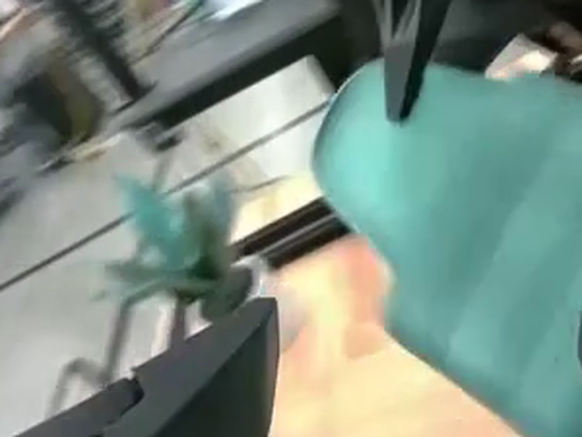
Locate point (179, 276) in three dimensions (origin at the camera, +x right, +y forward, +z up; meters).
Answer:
(-0.108, 0.642, -0.058)

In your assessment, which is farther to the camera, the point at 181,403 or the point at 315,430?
the point at 315,430

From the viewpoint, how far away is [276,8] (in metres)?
1.237

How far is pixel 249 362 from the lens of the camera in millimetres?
89

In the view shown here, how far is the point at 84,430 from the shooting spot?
6.6 cm

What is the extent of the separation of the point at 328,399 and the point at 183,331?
348mm

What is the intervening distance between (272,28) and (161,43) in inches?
15.08

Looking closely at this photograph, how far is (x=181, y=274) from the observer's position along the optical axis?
644mm

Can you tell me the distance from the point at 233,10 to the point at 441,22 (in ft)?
3.838

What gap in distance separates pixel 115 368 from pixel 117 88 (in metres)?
1.618

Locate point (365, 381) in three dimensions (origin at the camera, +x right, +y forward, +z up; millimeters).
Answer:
(68, 556, -145)

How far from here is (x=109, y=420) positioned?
0.220ft

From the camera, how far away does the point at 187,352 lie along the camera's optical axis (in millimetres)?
85

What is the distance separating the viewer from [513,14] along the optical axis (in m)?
0.281

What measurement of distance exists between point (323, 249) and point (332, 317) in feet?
0.434

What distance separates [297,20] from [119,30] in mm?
304

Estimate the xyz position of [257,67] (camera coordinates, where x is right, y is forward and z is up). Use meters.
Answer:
(-0.056, 1.124, 0.266)

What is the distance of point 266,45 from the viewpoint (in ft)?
3.660

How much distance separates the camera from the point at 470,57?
28.4cm
